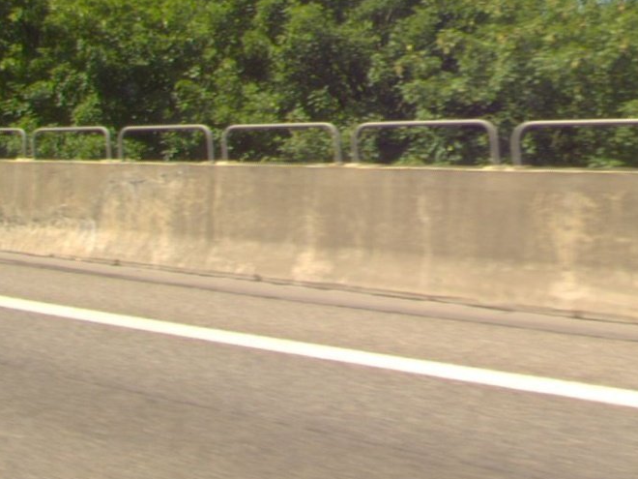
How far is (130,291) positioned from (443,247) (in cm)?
312

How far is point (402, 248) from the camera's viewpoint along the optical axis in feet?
29.5

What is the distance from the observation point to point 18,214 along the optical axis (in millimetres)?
13327

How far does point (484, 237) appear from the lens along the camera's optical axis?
838 cm

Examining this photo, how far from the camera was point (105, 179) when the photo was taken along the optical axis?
12021 mm

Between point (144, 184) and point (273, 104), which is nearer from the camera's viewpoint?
point (144, 184)

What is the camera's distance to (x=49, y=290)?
32.1ft

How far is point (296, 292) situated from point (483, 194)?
2063mm

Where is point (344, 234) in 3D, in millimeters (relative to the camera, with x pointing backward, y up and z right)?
(-9473, 48, 272)

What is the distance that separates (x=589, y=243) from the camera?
7.73m

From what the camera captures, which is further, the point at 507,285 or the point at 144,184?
the point at 144,184

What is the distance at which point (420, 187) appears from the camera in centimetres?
884

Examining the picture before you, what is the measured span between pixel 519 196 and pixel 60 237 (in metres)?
6.67

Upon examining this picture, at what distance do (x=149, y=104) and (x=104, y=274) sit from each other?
9.46 metres

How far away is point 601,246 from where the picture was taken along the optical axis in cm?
763

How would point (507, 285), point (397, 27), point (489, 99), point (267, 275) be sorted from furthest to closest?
point (397, 27), point (489, 99), point (267, 275), point (507, 285)

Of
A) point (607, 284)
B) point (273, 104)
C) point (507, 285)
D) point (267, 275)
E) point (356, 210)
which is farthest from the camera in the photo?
point (273, 104)

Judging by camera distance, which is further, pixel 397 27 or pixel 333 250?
pixel 397 27

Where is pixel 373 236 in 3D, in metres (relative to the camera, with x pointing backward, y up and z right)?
(-9.22, 0.03, 0.55)

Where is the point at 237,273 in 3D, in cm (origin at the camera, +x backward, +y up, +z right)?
(-1031, -32, -83)

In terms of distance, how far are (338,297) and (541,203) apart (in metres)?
2.14

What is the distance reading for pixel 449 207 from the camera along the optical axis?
340 inches

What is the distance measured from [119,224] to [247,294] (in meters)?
3.15
